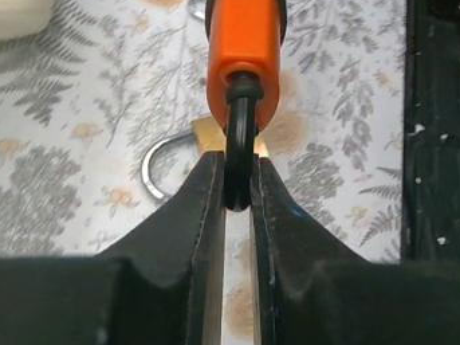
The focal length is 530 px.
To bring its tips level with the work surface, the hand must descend 268 mm.
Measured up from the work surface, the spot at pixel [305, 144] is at 0 mm.
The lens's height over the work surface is 411 mm.
